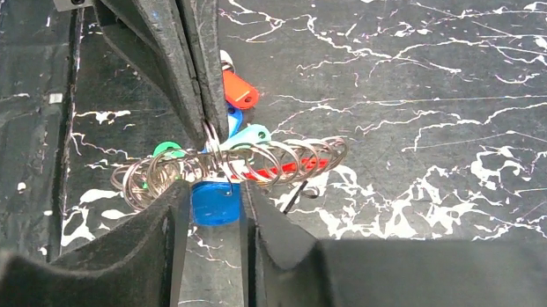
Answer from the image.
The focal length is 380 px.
Towing the blue-capped key at (214, 197) and the red-capped key at (240, 93) away from the lens together, is the blue-capped key at (214, 197) the trailing one?
=> yes
Cutting away the image from the bottom up, is the red-capped key at (240, 93) gone before the blue-capped key at (214, 197)?
=> no
